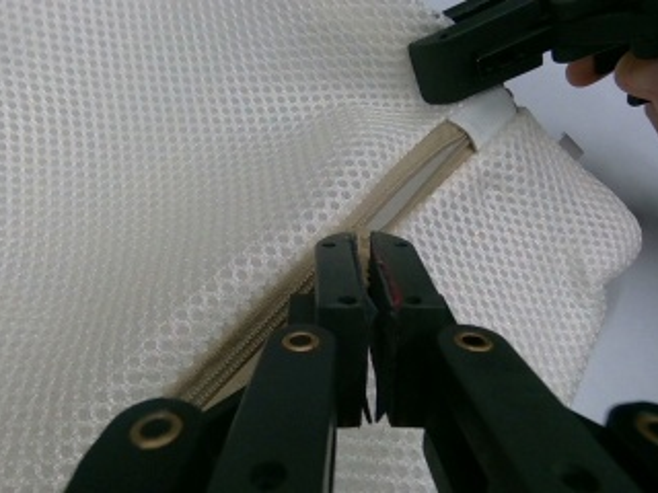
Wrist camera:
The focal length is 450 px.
Prompt: Camera distance of the spot at (107, 91)? In inches, please. Tell me briefly.
Response: About 6 inches.

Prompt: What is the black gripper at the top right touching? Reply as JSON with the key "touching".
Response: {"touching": "white mesh fabric"}

Prompt: Estimate the real-world distance between the spot at (334, 243) and the zipper at (375, 206). In inches, please. Tell me briefly.
Response: My estimate is 1 inch.

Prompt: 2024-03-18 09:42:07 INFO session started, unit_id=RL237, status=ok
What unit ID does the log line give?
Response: The unit ID in the log line is RL237.

Prompt: Tell me the distance from the camera to the spot at (54, 183). In inches, please. Tell me briefly.
Response: About 6 inches from the camera.

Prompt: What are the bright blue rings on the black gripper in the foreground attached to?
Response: The rings are brass-coloured, not blue.

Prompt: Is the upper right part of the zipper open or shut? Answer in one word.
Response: Open

